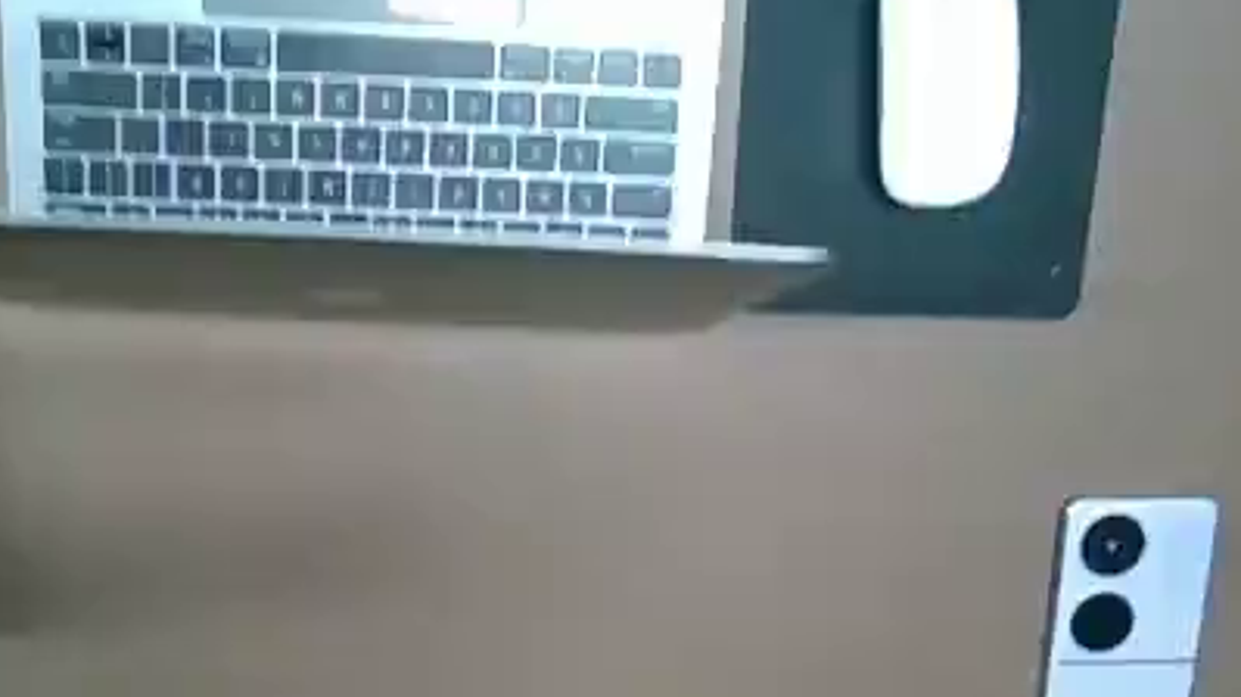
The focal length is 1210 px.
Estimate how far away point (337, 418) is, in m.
0.56
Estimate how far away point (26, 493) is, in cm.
55.8
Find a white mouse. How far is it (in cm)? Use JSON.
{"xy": [947, 60], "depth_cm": 50.2}
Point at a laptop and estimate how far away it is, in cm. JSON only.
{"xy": [362, 20], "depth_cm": 51.0}
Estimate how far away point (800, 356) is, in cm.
55.5
